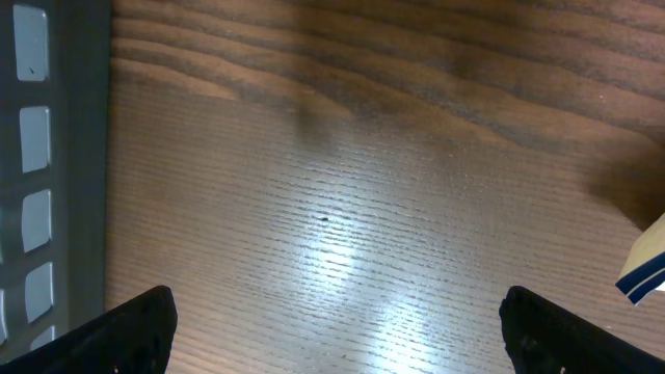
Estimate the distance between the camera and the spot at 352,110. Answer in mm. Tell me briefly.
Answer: Looks like 167 millimeters.
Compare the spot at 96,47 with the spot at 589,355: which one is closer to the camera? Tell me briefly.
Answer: the spot at 589,355
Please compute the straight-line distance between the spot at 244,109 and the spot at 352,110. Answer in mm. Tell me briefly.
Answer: Roughly 56 millimeters in a straight line.
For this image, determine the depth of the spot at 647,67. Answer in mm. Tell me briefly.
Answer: 145 millimeters or so.
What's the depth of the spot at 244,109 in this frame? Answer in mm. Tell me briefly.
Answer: Its depth is about 175 millimeters.
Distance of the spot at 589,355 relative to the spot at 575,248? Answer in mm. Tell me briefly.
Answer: My estimate is 128 millimeters.
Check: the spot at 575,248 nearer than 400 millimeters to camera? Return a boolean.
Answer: True
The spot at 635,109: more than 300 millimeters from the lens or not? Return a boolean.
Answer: False
